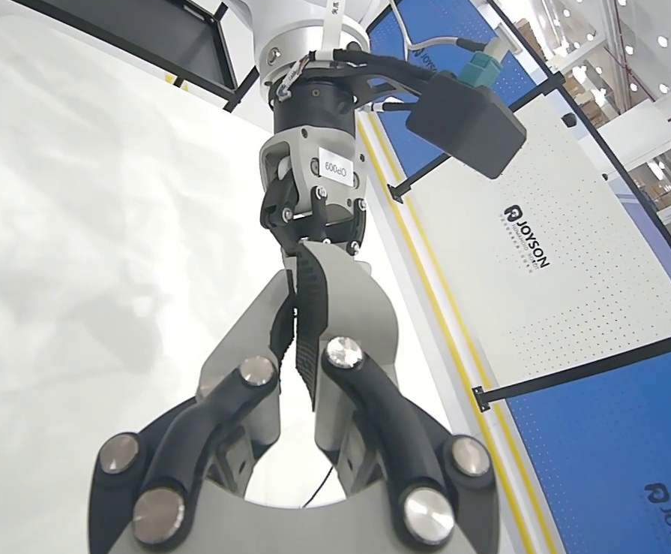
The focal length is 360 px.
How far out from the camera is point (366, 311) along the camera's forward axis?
103mm

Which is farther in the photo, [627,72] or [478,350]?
[627,72]

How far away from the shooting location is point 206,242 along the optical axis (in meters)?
0.371

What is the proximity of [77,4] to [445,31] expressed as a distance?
169.6cm

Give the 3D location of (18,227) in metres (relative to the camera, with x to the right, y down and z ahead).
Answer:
(-0.238, -0.035, 0.247)

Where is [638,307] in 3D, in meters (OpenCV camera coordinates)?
(1.045, 0.113, 1.316)

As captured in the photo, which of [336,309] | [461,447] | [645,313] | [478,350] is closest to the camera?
[461,447]

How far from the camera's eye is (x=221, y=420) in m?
0.074

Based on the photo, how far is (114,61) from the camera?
0.381 metres

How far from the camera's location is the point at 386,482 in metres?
0.068

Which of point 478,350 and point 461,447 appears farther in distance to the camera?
point 478,350

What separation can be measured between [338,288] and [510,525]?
2.203 metres

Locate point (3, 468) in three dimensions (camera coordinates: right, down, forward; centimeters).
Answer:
(-18.5, 10.8, 18.8)

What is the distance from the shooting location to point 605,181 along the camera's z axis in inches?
53.34

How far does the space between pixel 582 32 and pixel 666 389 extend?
5.299m

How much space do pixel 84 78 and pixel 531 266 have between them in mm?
1532

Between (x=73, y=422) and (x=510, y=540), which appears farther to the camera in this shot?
(x=510, y=540)

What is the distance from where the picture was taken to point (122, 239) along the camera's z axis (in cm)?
30.4

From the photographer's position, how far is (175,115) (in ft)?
1.364

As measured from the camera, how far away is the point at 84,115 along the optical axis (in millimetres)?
326

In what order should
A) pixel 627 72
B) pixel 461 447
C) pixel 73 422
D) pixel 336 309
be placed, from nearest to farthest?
pixel 461 447 < pixel 336 309 < pixel 73 422 < pixel 627 72

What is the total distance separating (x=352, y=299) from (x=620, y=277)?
1.580 metres

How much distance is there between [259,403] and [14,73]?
40.8 centimetres
